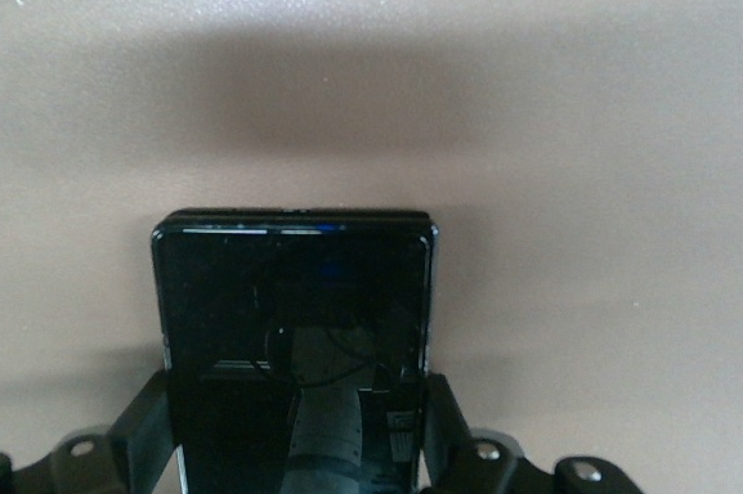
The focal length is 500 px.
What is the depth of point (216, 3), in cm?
11.4
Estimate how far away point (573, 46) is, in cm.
11.9
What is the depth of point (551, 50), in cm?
12.0
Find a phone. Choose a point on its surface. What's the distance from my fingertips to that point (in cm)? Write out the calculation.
Where the fingertips would meet: at (303, 392), depth ≈ 16.4 cm
Phone: at (295, 309), depth ≈ 12.9 cm
Forward = object depth − fingertip depth = 12.9 − 16.4 = -3.5 cm
Right of the fingertips ≈ 0.0 cm
Down from the fingertips ≈ -3.5 cm
Distance = √(forward² + right² + down²) = √((-3.5)² + 0.0² + (-3.5)²) = 4.9 cm
